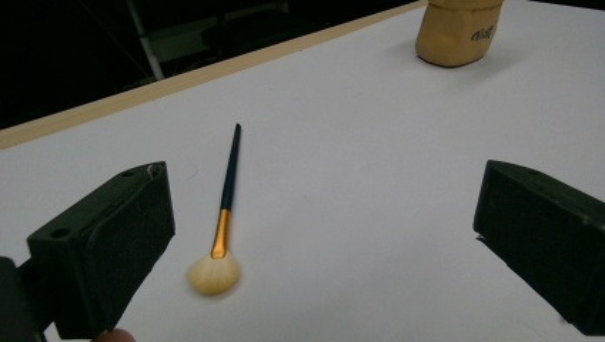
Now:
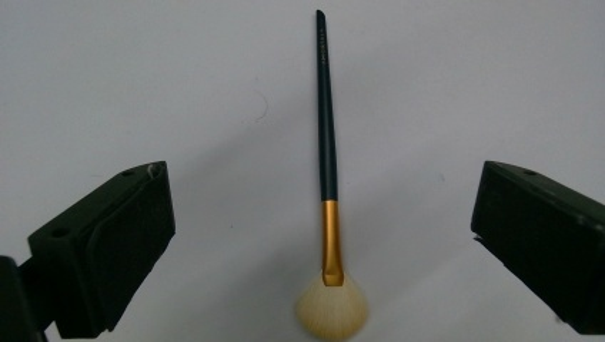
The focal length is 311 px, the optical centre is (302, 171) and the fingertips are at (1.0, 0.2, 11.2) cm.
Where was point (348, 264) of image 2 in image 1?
[233, 247]
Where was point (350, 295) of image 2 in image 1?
[228, 264]
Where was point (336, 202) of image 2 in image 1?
[229, 211]
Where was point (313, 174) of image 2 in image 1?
[218, 199]
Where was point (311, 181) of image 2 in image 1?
[217, 204]
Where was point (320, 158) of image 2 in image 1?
[223, 188]
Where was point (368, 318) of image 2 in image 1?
[241, 279]
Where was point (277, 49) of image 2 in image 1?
[208, 143]
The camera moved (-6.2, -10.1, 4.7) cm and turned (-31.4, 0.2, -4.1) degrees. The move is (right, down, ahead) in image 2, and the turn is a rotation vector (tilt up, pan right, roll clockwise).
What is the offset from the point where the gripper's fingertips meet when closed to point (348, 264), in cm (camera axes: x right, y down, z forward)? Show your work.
Match in image 1: (233, 247)
Lens distortion: small
Without the rotation = (233, 247) rotated by (31.4, -0.2, 4.1) degrees = (231, 67)
Parallax in y = 67 - 264 = -197 px
Pixels from centre = 67 - 171 = -104 px
Depth = (focal length · move down - pixels from centre · move ahead) / parallax = (311 · (-10.1) - (-104) · 4.7) / (-197) = (-3141.1 - (-488.8)) / (-197) = -2652.3 / (-197) = 13.5 cm
Right of the camera = (x - centre x) · depth / focal length = (348 - 302) · 13.5 / 311 = 2.0 cm
Down from the camera = (y - centre y) · depth / focal length = (264 - 171) · 13.5 / 311 = 4.0 cm
Offset = (right, down, depth) - fingertips = (2.0, 4.0, 13.5) - (1.0, 0.2, 11.2) = (1.0, 3.8, 2.3) cm
Between the fingers? no
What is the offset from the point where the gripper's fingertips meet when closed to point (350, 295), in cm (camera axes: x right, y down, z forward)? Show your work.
Match in image 1: (228, 264)
Lens distortion: small
Without the rotation = (228, 264) rotated by (31.4, -0.2, 4.1) degrees = (227, 84)
Parallax in y = 84 - 295 = -211 px
Pixels from centre = 84 - 171 = -87 px
Depth = (focal length · move down - pixels from centre · move ahead) / parallax = (311 · (-10.1) - (-87) · 4.7) / (-211) = (-3141.1 - (-408.9)) / (-211) = -2732.2 / (-211) = 12.9 cm
Right of the camera = (x - centre x) · depth / focal length = (350 - 302) · 12.9 / 311 = 2.0 cm
Down from the camera = (y - centre y) · depth / focal length = (295 - 171) · 12.9 / 311 = 5.1 cm
Offset = (right, down, depth) - fingertips = (2.0, 5.1, 12.9) - (1.0, 0.2, 11.2) = (1.0, 4.9, 1.7) cm
Between the fingers? no
